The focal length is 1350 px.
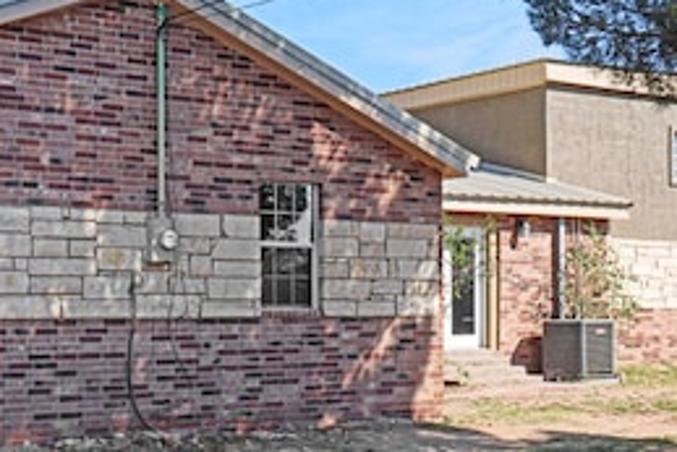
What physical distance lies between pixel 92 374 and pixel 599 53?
5.21 m

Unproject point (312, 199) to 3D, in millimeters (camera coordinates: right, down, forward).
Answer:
(-266, -258, 13589)

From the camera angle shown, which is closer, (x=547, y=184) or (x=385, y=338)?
(x=385, y=338)

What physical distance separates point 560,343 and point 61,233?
31.3 ft

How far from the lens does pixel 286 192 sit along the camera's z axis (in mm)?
13501

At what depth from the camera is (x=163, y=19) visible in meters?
12.7

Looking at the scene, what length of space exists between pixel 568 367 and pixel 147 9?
927cm

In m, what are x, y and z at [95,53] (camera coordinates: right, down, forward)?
(-2.20, -1.56, 12.24)

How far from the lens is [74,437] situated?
1190 centimetres

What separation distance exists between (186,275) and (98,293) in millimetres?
932

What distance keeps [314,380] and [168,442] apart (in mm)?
1935

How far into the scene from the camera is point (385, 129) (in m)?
13.9

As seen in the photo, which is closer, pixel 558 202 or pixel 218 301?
pixel 218 301

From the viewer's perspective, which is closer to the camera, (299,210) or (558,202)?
(299,210)

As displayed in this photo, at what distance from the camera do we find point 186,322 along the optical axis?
12.6 meters

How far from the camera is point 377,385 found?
13925 millimetres

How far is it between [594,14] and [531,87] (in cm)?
1173

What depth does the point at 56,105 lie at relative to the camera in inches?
471

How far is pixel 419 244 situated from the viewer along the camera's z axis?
1432 cm

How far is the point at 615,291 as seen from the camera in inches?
843

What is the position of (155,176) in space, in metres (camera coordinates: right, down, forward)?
(-1.70, -0.46, 12.49)
